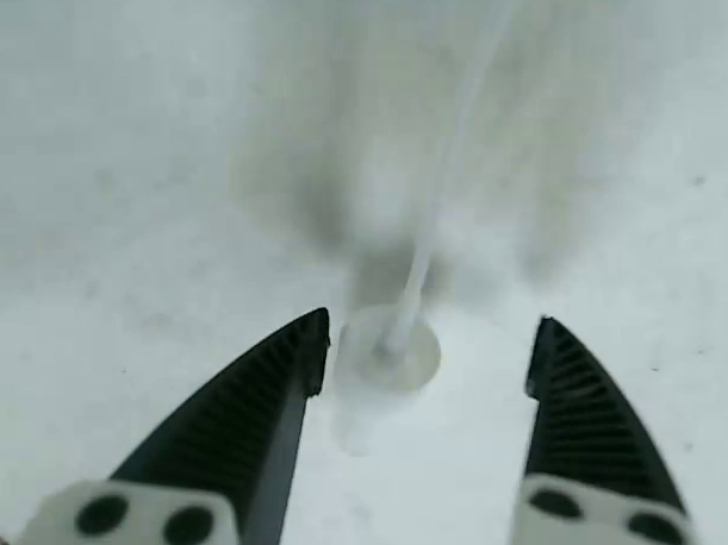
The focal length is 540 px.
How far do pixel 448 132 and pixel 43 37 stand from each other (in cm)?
10.5

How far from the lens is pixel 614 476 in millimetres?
84

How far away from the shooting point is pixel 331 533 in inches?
7.50

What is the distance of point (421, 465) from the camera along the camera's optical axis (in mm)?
171

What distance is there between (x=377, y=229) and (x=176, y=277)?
62 millimetres

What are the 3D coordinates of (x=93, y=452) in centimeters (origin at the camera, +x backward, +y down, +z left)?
(-18.8, 6.2, 9.3)

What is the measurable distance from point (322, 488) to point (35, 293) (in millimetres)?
110

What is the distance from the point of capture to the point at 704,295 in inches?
5.49

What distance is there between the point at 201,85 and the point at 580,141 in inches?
3.71

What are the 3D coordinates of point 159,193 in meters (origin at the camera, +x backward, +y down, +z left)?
(-0.150, -0.022, 0.057)

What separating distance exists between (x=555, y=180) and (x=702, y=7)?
4.6 cm

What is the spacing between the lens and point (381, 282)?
151mm

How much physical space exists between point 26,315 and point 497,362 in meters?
0.145

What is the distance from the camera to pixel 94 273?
16.2 centimetres

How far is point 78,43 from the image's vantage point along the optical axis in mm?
136

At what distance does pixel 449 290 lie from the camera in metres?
0.148

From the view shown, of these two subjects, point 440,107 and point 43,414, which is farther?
point 43,414

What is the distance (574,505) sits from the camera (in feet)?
0.248

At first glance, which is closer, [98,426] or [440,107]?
[440,107]

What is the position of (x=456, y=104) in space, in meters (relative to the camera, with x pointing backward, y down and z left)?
(-0.128, -0.040, -0.022)
